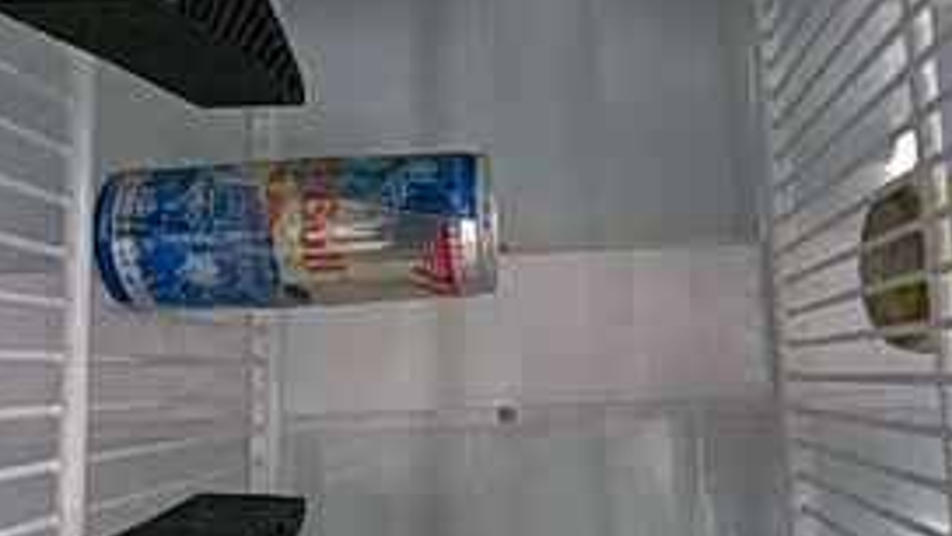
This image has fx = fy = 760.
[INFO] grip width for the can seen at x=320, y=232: 5 cm
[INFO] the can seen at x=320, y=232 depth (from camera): 25 cm
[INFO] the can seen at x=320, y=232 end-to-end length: 13 cm
